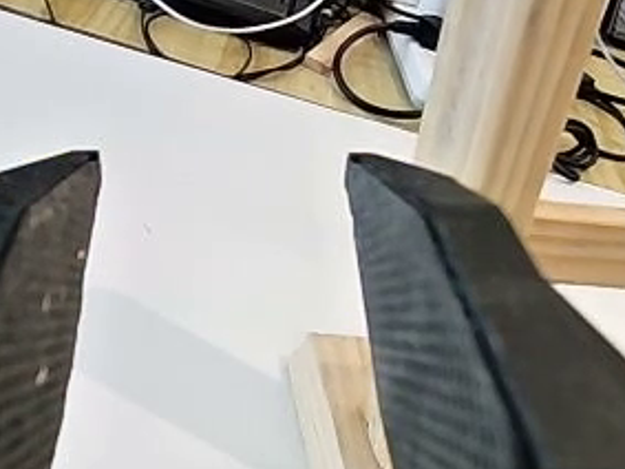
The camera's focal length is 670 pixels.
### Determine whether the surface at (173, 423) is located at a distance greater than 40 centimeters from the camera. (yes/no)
no

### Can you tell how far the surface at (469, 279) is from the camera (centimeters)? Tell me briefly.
The surface at (469, 279) sits 6.7 centimeters from the camera.

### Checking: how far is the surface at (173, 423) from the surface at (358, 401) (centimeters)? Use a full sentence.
In the real scene, the surface at (173, 423) and the surface at (358, 401) are separated by 7.6 centimeters, point to point.

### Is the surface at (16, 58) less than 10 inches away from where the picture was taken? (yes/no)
no

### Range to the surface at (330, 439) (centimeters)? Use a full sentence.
From the lens, the surface at (330, 439) is about 27.3 centimeters away.

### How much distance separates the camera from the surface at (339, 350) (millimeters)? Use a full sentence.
The surface at (339, 350) appears at a camera distance of 308 millimeters.

